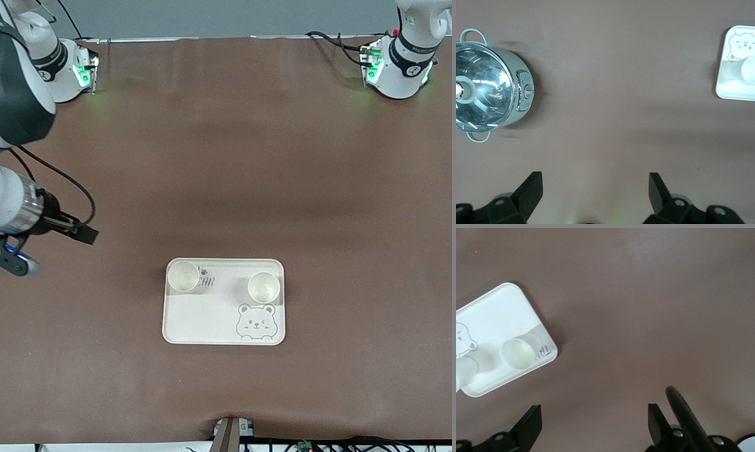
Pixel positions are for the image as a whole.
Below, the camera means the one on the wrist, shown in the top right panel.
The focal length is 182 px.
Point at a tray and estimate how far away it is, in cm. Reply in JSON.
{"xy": [732, 89], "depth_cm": 57.6}
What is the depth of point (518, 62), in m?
0.53
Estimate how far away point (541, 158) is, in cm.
65.3
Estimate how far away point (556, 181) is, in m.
0.67
